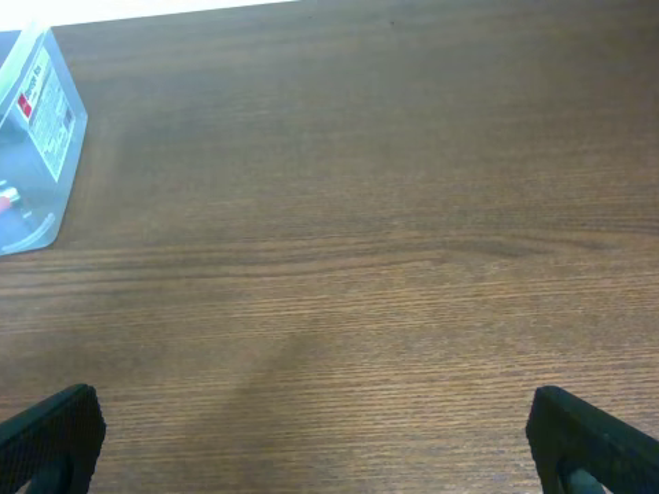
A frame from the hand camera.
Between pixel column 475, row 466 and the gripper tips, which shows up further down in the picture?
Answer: pixel column 475, row 466
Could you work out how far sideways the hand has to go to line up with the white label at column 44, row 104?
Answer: left by 18.3cm
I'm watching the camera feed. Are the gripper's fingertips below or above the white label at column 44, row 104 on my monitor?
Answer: below
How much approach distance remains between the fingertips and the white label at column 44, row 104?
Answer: ~23.8cm
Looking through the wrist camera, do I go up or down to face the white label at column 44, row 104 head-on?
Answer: up
